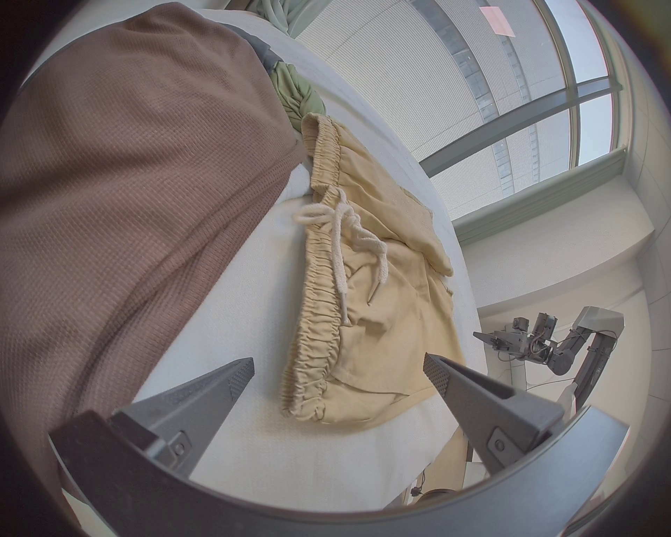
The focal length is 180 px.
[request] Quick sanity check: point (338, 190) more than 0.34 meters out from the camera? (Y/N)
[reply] N
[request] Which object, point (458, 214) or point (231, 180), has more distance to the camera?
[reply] Point (458, 214)
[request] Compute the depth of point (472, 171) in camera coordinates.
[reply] 1.191 meters
